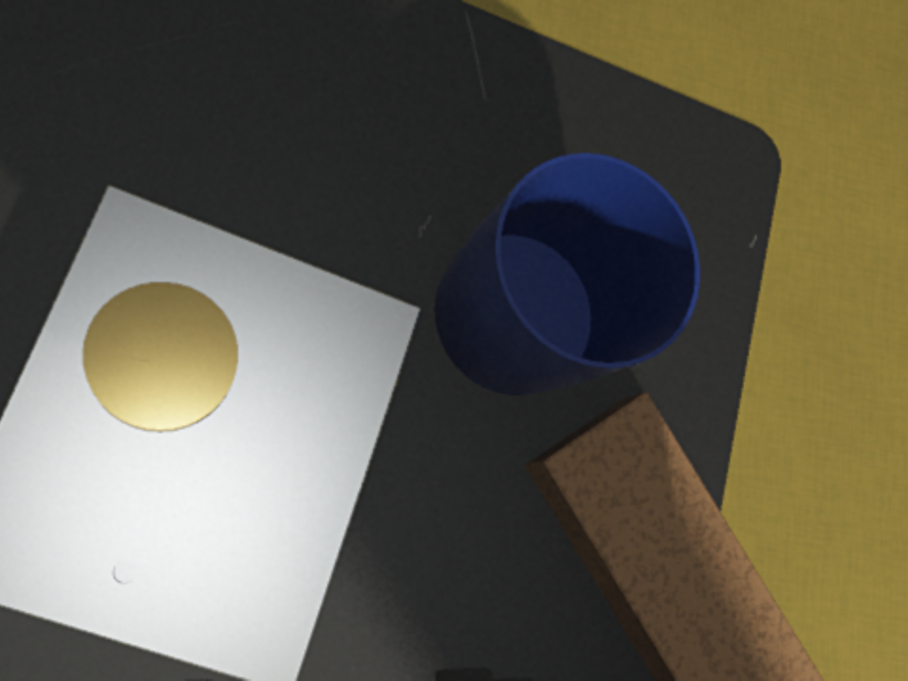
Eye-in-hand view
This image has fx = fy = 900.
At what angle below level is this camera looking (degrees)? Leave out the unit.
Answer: 69
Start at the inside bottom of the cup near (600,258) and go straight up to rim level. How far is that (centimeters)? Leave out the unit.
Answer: 6.2
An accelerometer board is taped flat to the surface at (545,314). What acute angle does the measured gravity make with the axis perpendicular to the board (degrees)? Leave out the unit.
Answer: 0
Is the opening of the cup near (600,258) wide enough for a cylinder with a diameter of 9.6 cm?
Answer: No.
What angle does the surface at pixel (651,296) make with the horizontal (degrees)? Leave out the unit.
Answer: 89
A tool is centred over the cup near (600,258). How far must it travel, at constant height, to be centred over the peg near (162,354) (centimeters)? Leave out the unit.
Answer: 11.4
